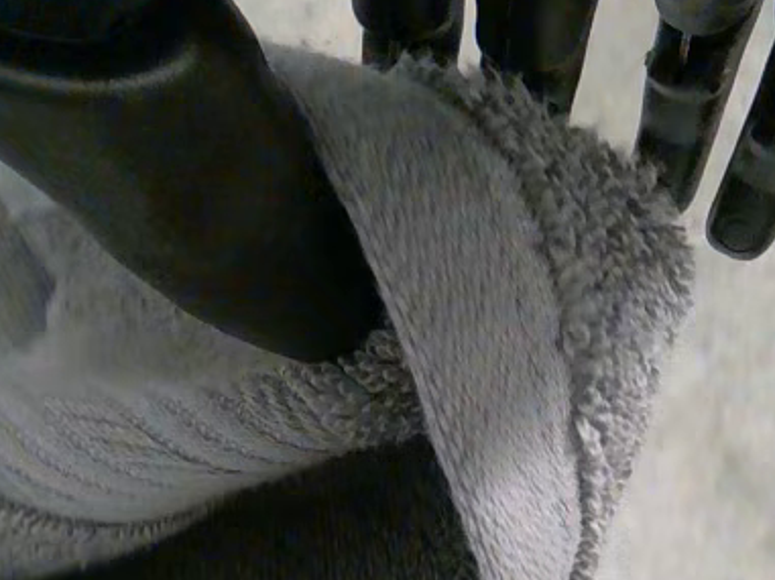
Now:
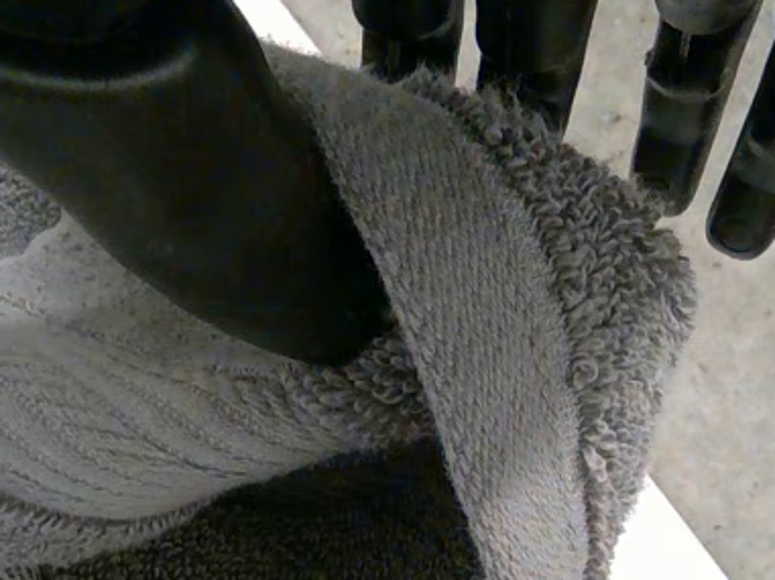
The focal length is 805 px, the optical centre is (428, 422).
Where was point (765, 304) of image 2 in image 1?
[690, 424]
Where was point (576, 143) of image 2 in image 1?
hidden
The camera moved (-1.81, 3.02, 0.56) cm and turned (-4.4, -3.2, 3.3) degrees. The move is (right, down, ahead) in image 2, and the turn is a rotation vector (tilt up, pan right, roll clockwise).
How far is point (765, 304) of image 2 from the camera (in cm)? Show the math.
Match in image 1: (690, 424)
Lens distortion: small
Corrected for the turn = (690, 424) rotated by (4.4, 3.2, -3.3) degrees = (740, 345)
Shift in y = 345 − 304 = 41 px
Pixels from centre = 345 − 422 = -77 px
Depth = (focal length × move down − pixels from centre × move ahead) / shift = (805 × 3.02 − (-77) × 0.56) / 41 = (2431.1 − (-43.12)) / 41 = 2474.22 / 41 = 60.3 cm
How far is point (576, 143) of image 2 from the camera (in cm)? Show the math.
Match in image 1: hidden, so can't triangulate
Estimated depth ≈ 63.5 cm
